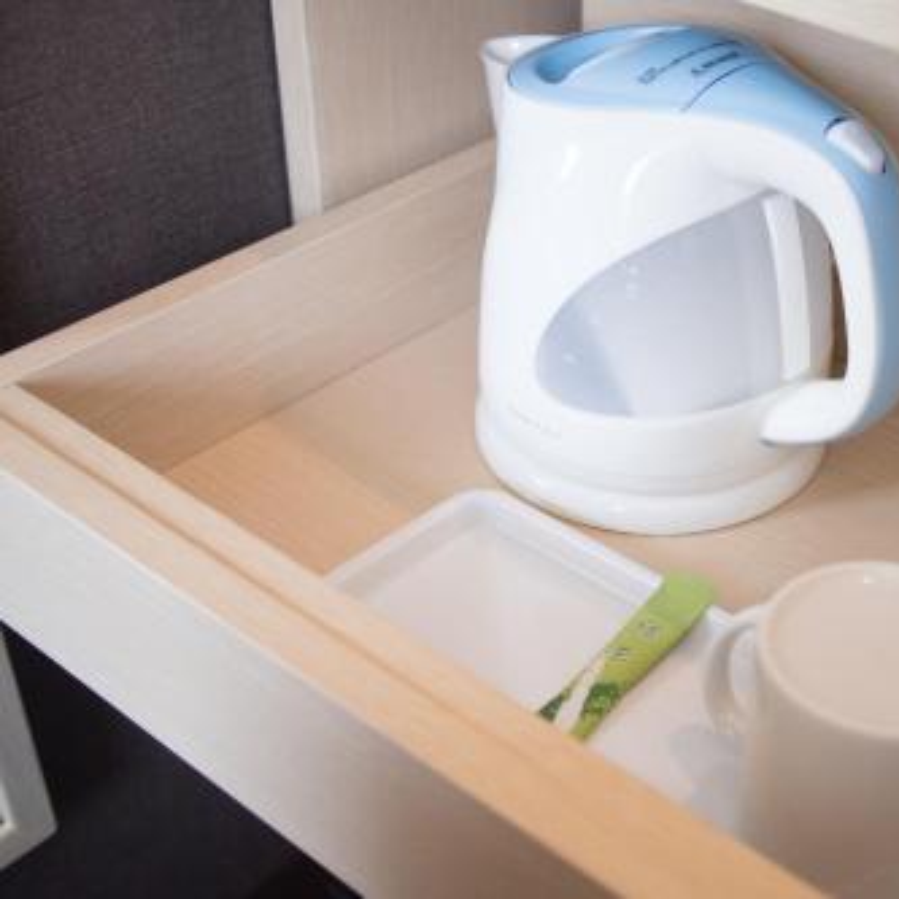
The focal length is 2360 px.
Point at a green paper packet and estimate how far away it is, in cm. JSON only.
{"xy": [633, 651], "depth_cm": 92.0}
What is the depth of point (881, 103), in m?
1.04
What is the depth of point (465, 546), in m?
0.98
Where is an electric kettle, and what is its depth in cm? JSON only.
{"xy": [681, 279], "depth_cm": 95.2}
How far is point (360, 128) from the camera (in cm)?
107.3
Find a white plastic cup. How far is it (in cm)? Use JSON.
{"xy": [870, 727], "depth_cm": 74.7}
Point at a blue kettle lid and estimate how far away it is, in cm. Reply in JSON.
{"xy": [635, 66], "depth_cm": 94.1}
